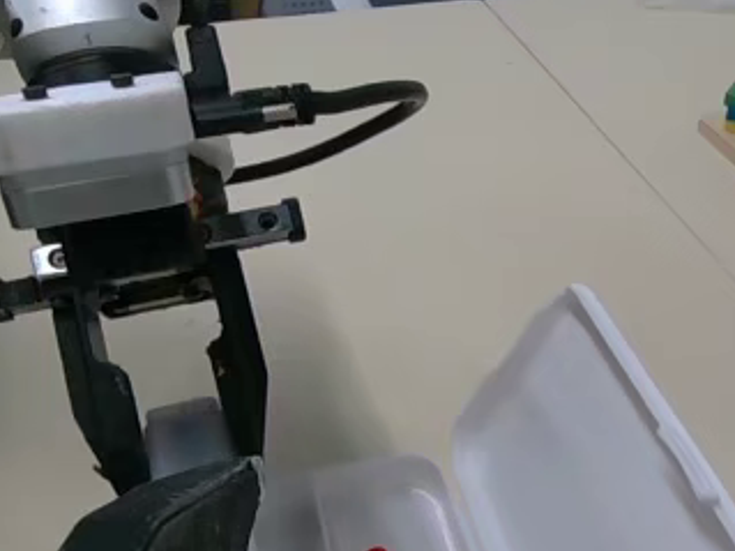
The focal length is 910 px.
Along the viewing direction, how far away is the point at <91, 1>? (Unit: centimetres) Roughly 27.9 cm.
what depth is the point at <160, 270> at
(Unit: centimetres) Roughly 27.0 cm.
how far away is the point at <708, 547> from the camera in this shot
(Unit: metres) Roughly 0.216 m.
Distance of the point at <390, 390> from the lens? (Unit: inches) Roughly 15.7 in.
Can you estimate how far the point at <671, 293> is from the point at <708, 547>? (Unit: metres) Roughly 0.252 m.
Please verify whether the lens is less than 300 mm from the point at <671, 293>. No.
